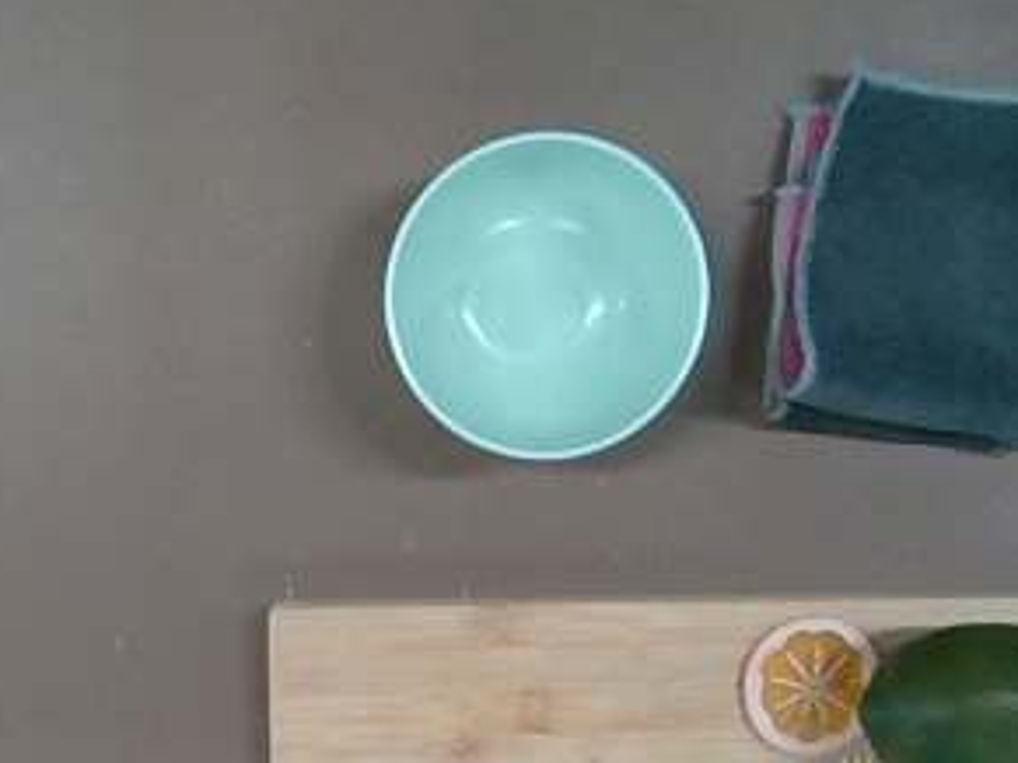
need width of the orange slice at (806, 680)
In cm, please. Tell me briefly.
The true width of the orange slice at (806, 680) is 4.7 cm.
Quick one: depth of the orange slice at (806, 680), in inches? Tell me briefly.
Relative to the camera, the orange slice at (806, 680) sits at a depth of 21.8 in.
